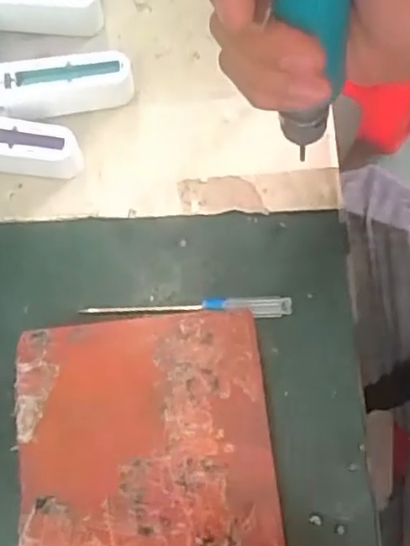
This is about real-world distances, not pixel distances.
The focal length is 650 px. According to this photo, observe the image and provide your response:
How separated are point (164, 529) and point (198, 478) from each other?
0.095 feet

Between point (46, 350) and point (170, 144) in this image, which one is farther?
point (170, 144)

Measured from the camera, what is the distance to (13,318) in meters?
0.401

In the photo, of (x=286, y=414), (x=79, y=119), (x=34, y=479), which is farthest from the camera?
(x=79, y=119)

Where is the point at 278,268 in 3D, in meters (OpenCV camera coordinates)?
(0.045, -0.004, 0.406)

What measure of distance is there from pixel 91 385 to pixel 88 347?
0.020 meters

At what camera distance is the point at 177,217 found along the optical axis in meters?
0.414

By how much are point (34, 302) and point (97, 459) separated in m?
0.108

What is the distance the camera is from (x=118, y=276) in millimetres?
406

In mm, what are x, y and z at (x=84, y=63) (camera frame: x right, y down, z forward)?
(-76, -133, 396)

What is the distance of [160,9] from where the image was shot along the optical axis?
1.456 feet

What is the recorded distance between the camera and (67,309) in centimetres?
40.1

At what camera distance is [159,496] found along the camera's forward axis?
0.340 meters

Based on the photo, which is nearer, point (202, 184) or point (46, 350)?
point (46, 350)

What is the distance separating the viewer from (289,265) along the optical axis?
40.6 centimetres

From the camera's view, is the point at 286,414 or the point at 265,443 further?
the point at 286,414

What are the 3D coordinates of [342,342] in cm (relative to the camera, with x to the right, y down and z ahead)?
(7.9, 3.9, 39.4)

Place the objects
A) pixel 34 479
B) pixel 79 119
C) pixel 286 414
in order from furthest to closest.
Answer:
pixel 79 119
pixel 286 414
pixel 34 479

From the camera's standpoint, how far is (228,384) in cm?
35.3

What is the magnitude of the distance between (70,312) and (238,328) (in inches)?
4.26

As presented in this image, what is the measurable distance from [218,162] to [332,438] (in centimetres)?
17.9

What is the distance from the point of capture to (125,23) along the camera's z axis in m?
0.447

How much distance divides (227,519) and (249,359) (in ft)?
0.255
